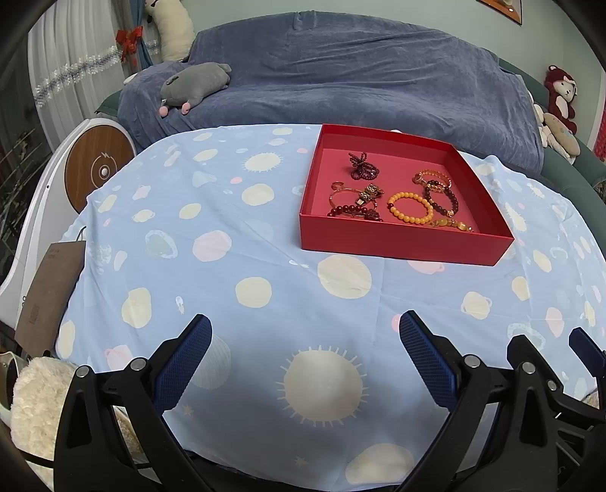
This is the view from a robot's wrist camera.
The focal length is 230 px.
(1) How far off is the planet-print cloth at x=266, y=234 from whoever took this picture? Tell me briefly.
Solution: The planet-print cloth at x=266, y=234 lies at roughly 25.5 cm from the camera.
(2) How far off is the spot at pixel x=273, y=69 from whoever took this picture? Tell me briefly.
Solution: The spot at pixel x=273, y=69 lies at roughly 101.7 cm from the camera.
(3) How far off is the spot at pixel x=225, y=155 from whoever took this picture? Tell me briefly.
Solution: The spot at pixel x=225, y=155 lies at roughly 39.5 cm from the camera.
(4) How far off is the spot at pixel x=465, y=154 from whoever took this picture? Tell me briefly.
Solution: The spot at pixel x=465, y=154 lies at roughly 41.0 cm from the camera.
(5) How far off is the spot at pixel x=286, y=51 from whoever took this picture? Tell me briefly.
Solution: The spot at pixel x=286, y=51 lies at roughly 96.6 cm from the camera.
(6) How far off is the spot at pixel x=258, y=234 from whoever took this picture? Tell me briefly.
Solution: The spot at pixel x=258, y=234 lies at roughly 25.6 cm from the camera.
